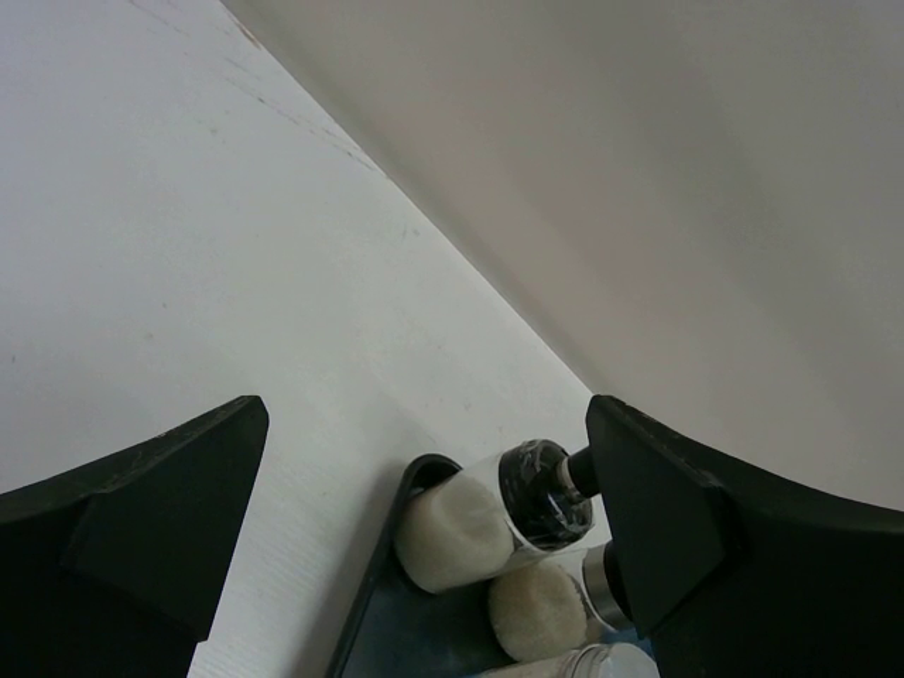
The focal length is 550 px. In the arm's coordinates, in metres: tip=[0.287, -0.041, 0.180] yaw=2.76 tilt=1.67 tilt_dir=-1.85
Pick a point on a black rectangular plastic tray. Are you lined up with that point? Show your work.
Black rectangular plastic tray: pixel (403, 632)
Going straight down, the gripper lands at: (142, 591)
Gap right in the image ≈ 0.144 m
Gap up in the image ≈ 0.020 m (measured parallel to the ground, though from here the point appears below the landing spot)
Image right, in the arm's axes = (cos(yaw), sin(yaw)) = (cos(2.76), sin(2.76)) = (-0.928, 0.372)
Image up, in the arm's axes = (-sin(yaw), cos(yaw)) = (-0.372, -0.928)
Move = gap right × image right + gap up × image up = 0.144 × (-0.928, 0.372) + 0.020 × (-0.372, -0.928) = (-0.141, 0.035) m
Target = tip + move = (0.287, -0.041) + (-0.141, 0.035) = (0.146, -0.006) m
Length of the move = √((-0.141)² + 0.035²) = 0.145 m
Lined up (within 0.02 m)? 0.145 ≥ 0.02, so no
